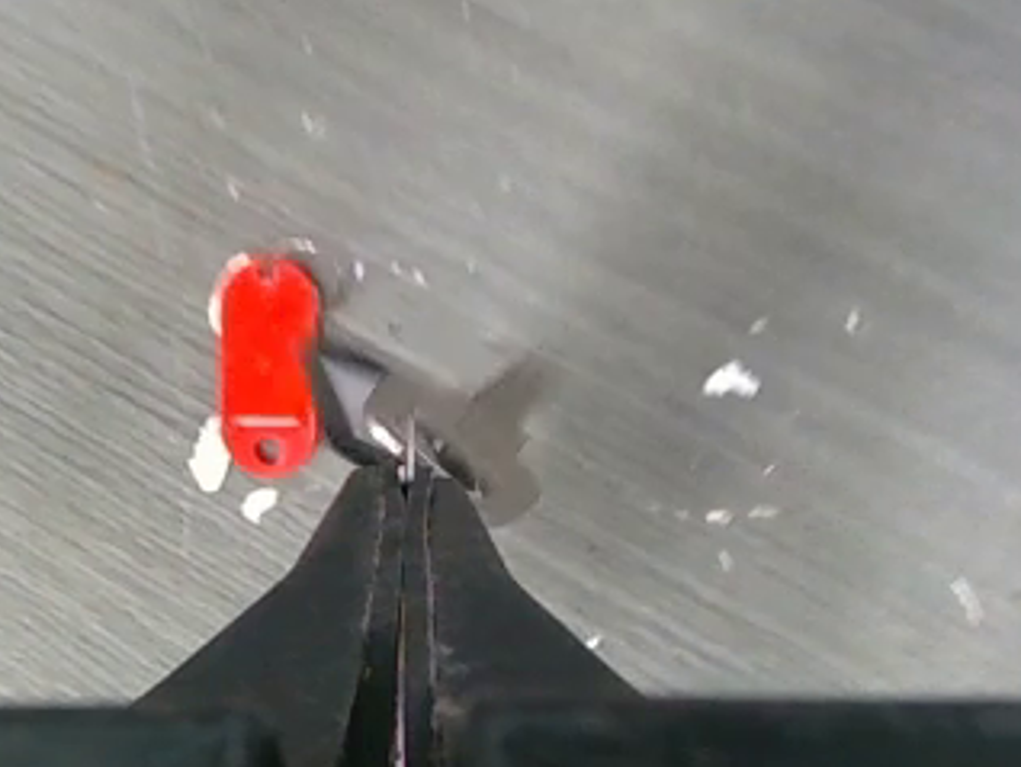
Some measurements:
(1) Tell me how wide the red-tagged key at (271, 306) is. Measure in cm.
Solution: 2.0 centimetres.
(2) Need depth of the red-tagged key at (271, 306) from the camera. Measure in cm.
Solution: 27.4 centimetres.
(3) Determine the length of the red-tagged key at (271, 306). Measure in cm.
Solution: 4.8 centimetres.
